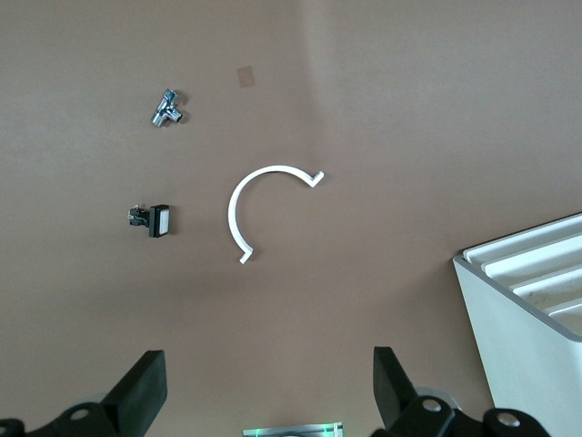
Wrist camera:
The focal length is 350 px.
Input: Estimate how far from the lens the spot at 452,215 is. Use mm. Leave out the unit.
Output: 591
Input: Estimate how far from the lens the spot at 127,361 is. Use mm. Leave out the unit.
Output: 653
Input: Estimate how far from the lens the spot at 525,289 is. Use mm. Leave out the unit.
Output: 456
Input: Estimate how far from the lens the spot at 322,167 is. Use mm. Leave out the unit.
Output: 577
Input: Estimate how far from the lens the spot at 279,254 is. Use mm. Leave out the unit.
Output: 608
